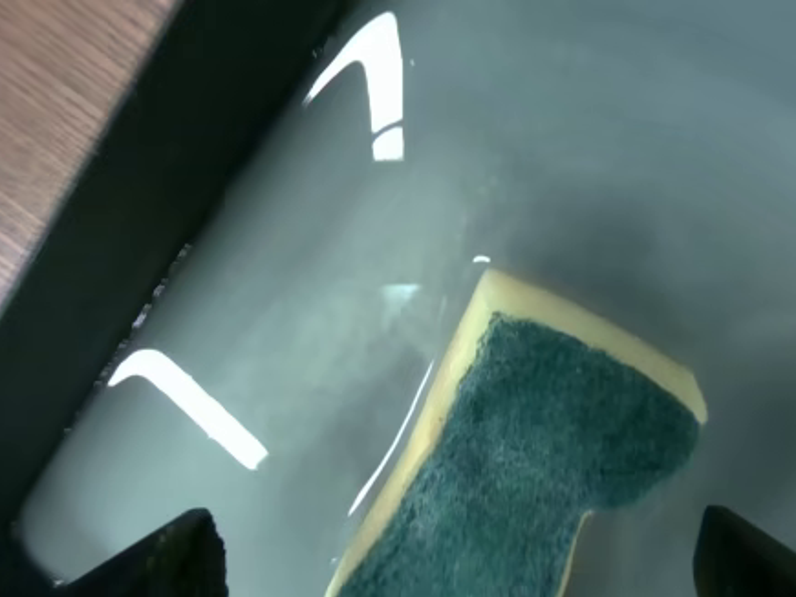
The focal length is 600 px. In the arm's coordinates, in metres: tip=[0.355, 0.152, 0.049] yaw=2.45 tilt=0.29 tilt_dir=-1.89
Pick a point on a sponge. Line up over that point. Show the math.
Sponge: at (562, 414)
Going straight down, the gripper lands at: (471, 464)
Gap right in the picture ≈ 0.018 m
Gap up in the picture ≈ 0.012 m
Picture right, in the arm's axes = (cos(yaw), sin(yaw)) = (cos(2.45), sin(2.45)) = (-0.770, 0.638)
Picture up, in the arm's axes = (-sin(yaw), cos(yaw)) = (-0.638, -0.770)
Move = gap right · picture right + gap up · picture up = 0.018 · (-0.770, 0.638) + 0.012 · (-0.638, -0.770) = (-0.022, 0.002) m
Goal = tip + move = (0.355, 0.152) + (-0.022, 0.002) = (0.333, 0.154) m
Distance to move = √((-0.022)² + 0.002²) = 0.022 m
Lined up before moving (within 0.02 m)? 0.022 ≥ 0.02, so no
